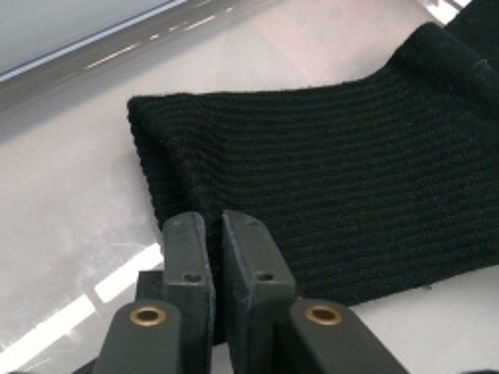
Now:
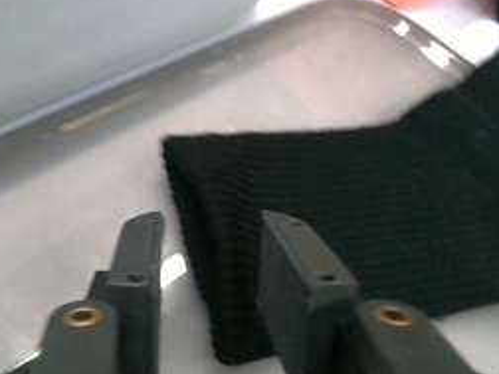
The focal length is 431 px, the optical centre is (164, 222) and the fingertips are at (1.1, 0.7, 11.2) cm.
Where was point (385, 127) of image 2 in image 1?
[369, 80]
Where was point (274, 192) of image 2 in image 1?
[249, 159]
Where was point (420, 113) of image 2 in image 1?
[407, 56]
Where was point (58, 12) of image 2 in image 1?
out of view
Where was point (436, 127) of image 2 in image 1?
[427, 70]
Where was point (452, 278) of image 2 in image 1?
[442, 240]
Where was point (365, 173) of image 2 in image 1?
[347, 133]
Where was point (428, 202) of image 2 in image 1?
[419, 158]
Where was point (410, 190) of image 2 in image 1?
[399, 147]
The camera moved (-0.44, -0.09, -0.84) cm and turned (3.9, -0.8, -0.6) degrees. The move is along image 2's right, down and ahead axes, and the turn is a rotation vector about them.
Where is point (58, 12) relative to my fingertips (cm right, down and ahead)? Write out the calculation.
Same point in image 1: out of view, so can't triangulate
Estimated depth ≈ 12.5 cm
Right of the camera = (x - centre x) * depth / focal length = (58 - 164) * 12.5 / 431 = -3.1 cm
Down from the camera = (y - centre y) * depth / focal length = (12 - 222) * 12.5 / 431 = -6.1 cm
Offset = (right, down, depth) - fingertips = (-3.1, -6.1, 12.5) - (1.1, 0.7, 11.2) = (-4.2, -6.8, 1.3) cm
Would the fingertips close on that exact spot? no
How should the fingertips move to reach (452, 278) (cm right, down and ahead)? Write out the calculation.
Same point in image 1: (442, 240)
Lens distortion: small
With the camera's turn undone = (442, 240) rotated by (-3.9, 0.8, 0.6) degrees = (452, 273)
Parallax in y = 273 - 278 = -5 px, too small to triangulate
Estimated depth ≈ 12.2 cm
Right of the camera = (x - centre x) * depth / focal length = (452 - 164) * 12.2 / 431 = 8.2 cm
Down from the camera = (y - centre y) * depth / focal length = (278 - 222) * 12.2 / 431 = 1.6 cm
Offset = (right, down, depth) - fingertips = (8.2, 1.6, 12.2) - (1.1, 0.7, 11.2) = (7.1, 0.9, 1.0) cm
Would the fingertips close on that exact spot? no
